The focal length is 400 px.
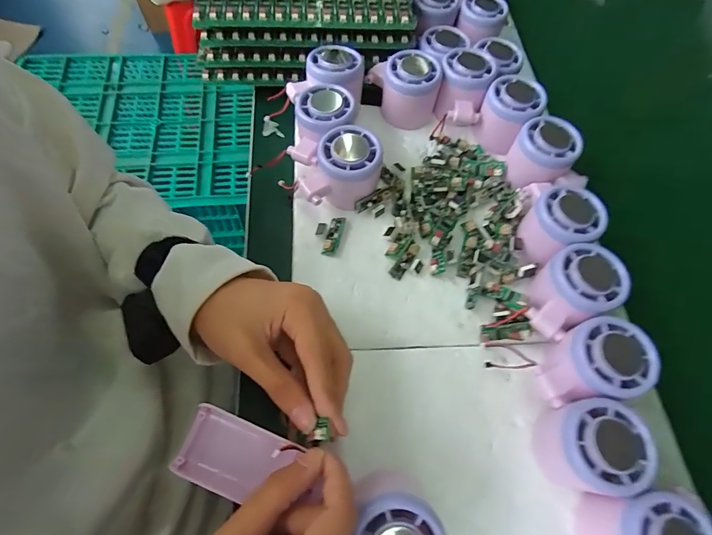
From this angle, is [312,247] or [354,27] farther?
[354,27]

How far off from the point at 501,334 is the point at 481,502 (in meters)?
0.12

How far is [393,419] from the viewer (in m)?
0.30

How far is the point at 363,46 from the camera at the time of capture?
42.3cm

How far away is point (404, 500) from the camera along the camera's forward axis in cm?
22.2

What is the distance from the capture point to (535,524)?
274mm

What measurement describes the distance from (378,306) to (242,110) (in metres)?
0.72

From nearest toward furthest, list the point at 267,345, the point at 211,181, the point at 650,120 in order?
the point at 267,345 < the point at 211,181 < the point at 650,120

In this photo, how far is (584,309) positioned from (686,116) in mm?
918

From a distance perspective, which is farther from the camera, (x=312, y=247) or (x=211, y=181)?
(x=211, y=181)

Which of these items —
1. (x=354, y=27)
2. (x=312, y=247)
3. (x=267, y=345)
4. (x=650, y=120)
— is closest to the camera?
(x=267, y=345)

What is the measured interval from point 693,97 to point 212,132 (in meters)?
1.04

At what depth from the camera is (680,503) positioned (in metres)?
0.23

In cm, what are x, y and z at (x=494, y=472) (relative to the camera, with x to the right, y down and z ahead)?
(9.9, 14.7, 28.5)

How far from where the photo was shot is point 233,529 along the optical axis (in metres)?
0.20

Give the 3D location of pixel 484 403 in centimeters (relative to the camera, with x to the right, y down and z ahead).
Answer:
(9.9, 10.5, 30.8)

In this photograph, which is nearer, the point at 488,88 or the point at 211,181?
the point at 488,88

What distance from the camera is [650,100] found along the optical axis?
2.985ft

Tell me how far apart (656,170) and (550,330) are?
3.336 feet

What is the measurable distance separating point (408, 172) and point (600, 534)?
1.048ft

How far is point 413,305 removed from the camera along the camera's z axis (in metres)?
0.34

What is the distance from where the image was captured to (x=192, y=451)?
251 mm

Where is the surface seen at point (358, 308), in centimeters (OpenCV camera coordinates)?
(0.2, 3.5, 33.5)
